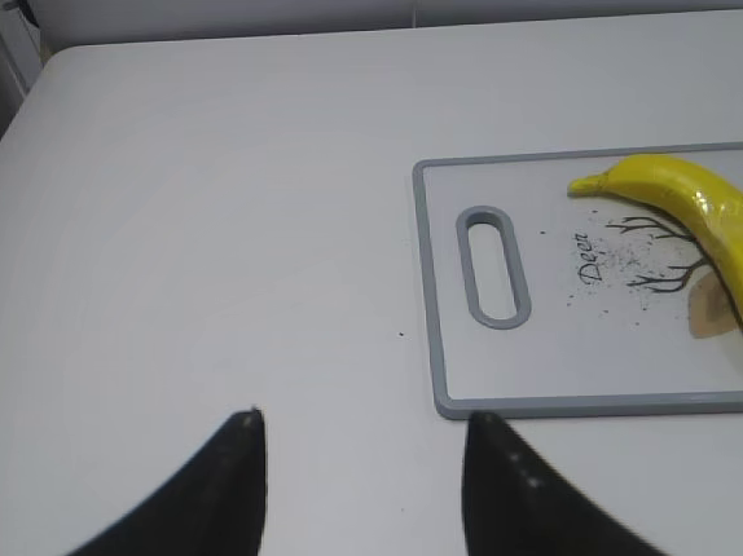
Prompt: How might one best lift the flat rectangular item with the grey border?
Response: One should first remove whatever is resting on it, then grip it by its slotted handle and keep it level while lifting.

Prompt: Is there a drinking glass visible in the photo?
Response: No, there is no drinking glass visible in the photo.

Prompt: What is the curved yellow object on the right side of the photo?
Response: The curved yellow object is a banana.

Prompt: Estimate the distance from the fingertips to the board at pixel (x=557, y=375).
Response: 0.286 m.

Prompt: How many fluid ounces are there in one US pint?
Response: There are 16 US fluid ounces in one US pint.

